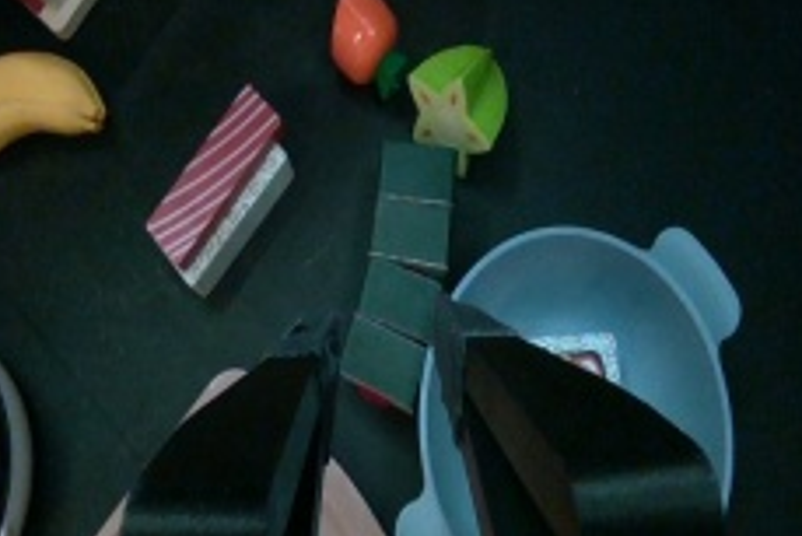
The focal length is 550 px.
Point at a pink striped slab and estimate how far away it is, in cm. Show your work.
Pixel: (222, 183)
Edge pixels: (193, 161), (236, 192)
Size in pixels = sqrt((236 - 193)^2 + (192 - 161)^2) = 53 px
Physical size ≈ 2.7 cm
Depth = focal length * physical size / size in pixels = 550 * 2.7 / 53 = 28.0 cm
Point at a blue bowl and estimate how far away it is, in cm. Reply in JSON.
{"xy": [667, 376], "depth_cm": 23.9}
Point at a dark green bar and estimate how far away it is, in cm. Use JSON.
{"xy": [408, 246], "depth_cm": 25.7}
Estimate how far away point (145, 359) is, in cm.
30.3
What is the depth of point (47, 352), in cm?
31.1
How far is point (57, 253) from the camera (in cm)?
32.3
